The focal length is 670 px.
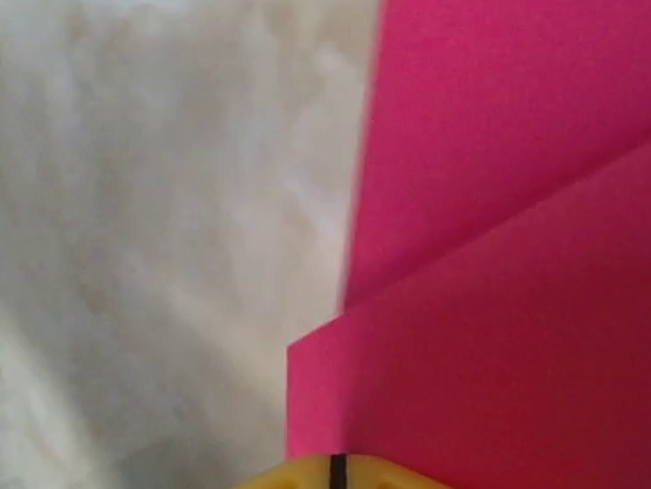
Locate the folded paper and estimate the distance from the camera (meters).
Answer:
(610,282), 0.065 meters

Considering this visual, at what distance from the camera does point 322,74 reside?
0.377 feet

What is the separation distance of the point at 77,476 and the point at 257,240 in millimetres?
153

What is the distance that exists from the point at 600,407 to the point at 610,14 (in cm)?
4.2

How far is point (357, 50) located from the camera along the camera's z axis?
0.108 meters

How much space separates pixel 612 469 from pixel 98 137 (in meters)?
0.161

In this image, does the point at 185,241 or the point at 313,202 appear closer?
the point at 313,202

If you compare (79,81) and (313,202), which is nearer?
(313,202)

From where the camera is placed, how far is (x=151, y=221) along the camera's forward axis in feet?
0.560

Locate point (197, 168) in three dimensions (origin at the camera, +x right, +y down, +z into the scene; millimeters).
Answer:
(-28, -17, 150)

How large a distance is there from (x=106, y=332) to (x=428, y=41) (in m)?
0.146

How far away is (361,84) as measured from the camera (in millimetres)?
108

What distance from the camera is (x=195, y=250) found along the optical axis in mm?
156

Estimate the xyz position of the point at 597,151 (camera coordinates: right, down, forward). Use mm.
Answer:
(29, -10, 72)

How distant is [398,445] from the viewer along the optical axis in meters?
0.085

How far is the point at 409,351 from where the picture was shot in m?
0.082

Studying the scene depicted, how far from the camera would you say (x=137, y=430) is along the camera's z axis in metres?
0.195

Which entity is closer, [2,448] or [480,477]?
[480,477]
